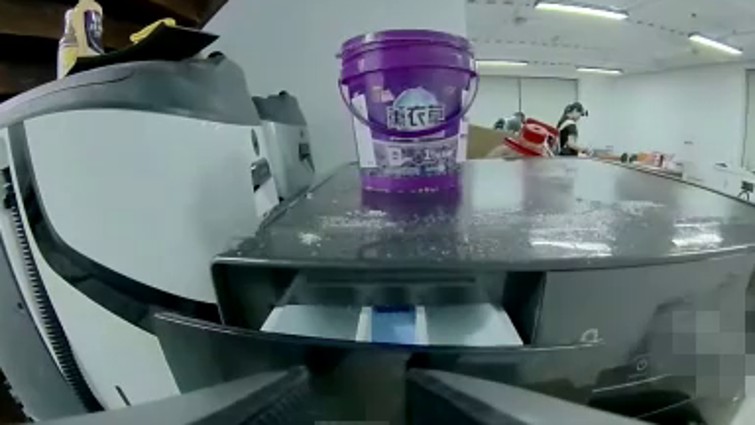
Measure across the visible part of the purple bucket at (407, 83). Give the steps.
Real size ≈ 13.6 cm
Edge pixels: (350, 111), (466, 111)
Apparent size = 466 - 350 = 116 px
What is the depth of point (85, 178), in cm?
31.0
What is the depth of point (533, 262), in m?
0.151
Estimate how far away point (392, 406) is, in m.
0.119
